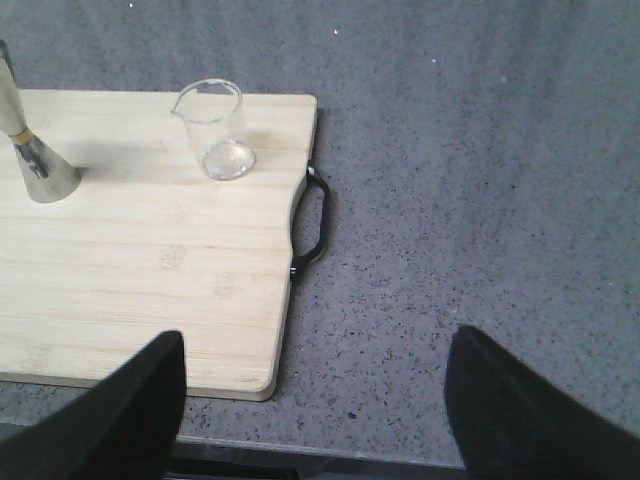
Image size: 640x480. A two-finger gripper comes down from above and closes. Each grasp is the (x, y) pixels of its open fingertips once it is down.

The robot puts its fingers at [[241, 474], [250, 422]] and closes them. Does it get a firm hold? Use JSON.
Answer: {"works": true}

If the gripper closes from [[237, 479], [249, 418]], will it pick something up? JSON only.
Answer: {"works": true}

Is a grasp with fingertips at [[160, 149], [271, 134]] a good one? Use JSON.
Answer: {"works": true}

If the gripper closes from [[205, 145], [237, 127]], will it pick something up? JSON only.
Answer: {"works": false, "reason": "too_narrow"}

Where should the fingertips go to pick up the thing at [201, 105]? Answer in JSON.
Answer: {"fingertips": [[167, 144], [262, 119]]}

